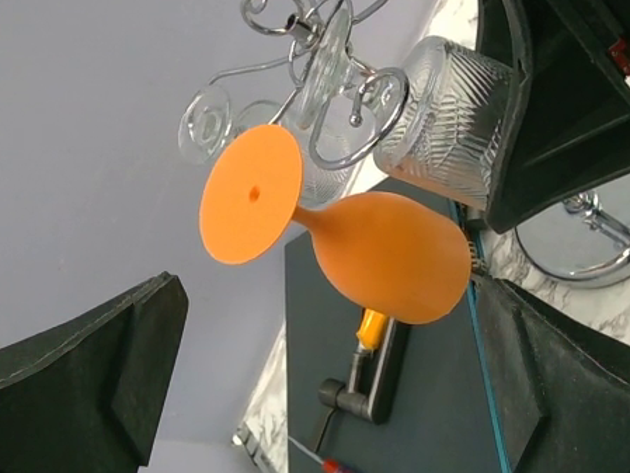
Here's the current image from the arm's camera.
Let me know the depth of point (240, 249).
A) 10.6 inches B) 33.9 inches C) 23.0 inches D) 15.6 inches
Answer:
A
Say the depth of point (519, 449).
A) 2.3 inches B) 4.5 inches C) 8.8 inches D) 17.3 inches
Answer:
B
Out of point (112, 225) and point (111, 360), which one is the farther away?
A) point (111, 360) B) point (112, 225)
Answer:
B
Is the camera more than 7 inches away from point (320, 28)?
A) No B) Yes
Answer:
B
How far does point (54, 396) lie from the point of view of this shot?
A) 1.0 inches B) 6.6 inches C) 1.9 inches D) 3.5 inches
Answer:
D
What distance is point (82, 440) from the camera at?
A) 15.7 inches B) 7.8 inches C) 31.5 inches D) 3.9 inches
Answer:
D
